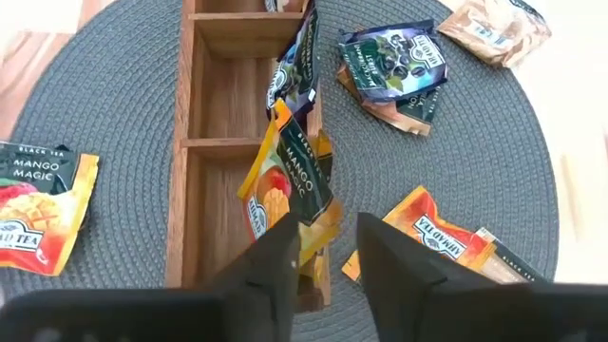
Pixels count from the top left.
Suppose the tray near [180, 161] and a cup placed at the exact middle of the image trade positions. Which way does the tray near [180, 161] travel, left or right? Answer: Right.
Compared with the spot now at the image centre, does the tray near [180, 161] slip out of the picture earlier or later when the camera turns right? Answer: Earlier.
